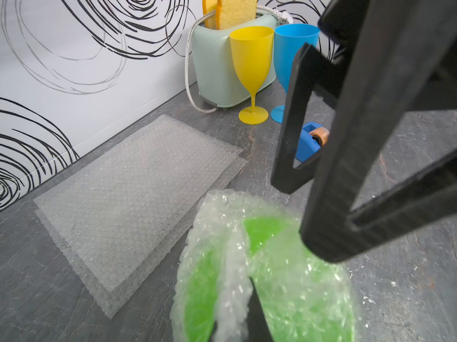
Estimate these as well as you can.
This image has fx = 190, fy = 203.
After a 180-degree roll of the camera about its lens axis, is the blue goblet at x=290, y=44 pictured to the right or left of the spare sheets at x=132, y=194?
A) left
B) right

A

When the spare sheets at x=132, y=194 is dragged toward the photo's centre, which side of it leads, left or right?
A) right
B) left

A

